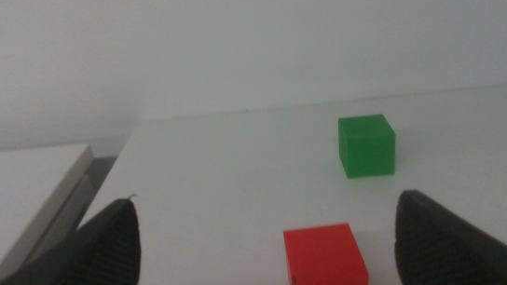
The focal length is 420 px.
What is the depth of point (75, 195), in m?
0.559
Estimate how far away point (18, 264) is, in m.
0.426
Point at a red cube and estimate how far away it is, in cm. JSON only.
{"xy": [325, 254], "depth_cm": 30.3}
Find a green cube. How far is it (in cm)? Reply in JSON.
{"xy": [366, 144], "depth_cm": 45.0}
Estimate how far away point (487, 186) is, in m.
0.437
